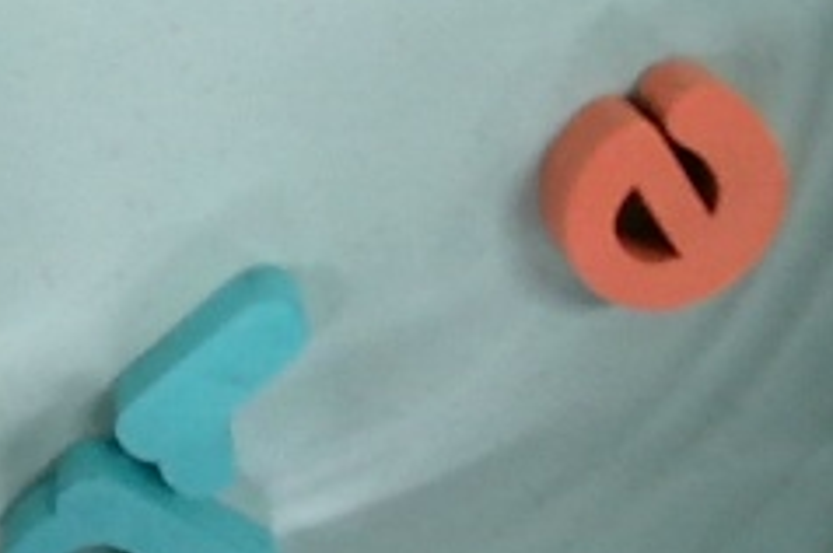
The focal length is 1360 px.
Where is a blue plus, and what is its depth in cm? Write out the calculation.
Position in the image: (183, 386)
Edge pixels: (156, 467), (262, 266)
Apparent size = sqrt((262 - 156)^2 + (467 - 266)^2) = 227 px
True size ≈ 2.7 cm
Depth = focal length * true size / apparent size = 1360 * 2.7 / 227 = 16.2 cm
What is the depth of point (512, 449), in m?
0.167
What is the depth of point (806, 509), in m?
0.156
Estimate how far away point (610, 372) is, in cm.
16.3
